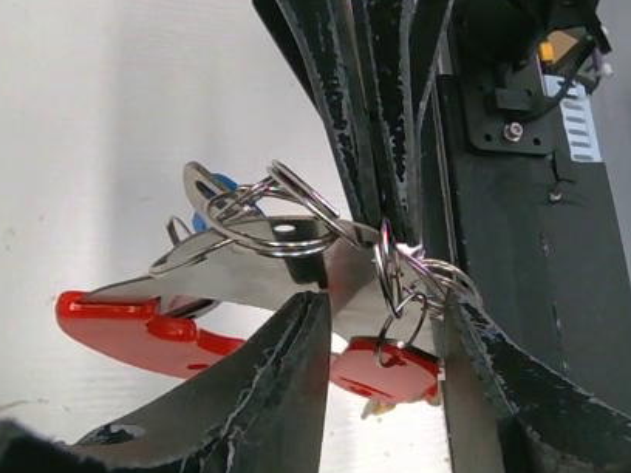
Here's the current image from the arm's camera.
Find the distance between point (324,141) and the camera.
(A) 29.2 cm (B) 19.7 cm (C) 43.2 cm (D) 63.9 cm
(C) 43.2 cm
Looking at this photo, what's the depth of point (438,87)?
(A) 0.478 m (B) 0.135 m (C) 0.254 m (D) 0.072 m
(A) 0.478 m
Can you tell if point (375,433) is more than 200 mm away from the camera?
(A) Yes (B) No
(A) Yes
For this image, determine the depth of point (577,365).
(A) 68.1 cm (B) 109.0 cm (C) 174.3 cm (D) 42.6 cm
(D) 42.6 cm
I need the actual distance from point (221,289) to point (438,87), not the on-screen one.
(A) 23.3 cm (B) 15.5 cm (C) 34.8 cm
(C) 34.8 cm
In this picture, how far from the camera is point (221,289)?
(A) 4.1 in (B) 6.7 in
(B) 6.7 in
